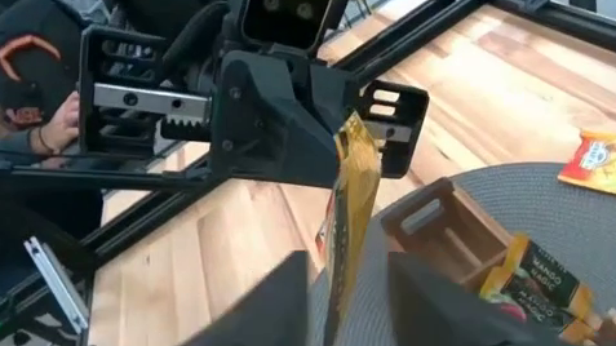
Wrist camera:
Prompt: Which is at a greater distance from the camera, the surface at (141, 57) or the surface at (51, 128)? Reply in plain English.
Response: Seen from the camera, of the surface at (141, 57) and the surface at (51, 128) the further one is the surface at (51, 128).

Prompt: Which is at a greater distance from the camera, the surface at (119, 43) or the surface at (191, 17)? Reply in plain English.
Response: Seen from the camera, of the surface at (119, 43) and the surface at (191, 17) the further one is the surface at (191, 17).

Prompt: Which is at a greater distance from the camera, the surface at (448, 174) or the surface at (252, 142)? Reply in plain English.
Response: Seen from the camera, of the surface at (448, 174) and the surface at (252, 142) the further one is the surface at (448, 174).

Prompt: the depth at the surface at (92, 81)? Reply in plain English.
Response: Along the camera's viewing axis, the surface at (92, 81) is 18.4 centimetres out.

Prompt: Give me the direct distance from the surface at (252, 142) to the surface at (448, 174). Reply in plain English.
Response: In the real scene, the surface at (252, 142) and the surface at (448, 174) are separated by 30.1 centimetres, point to point.

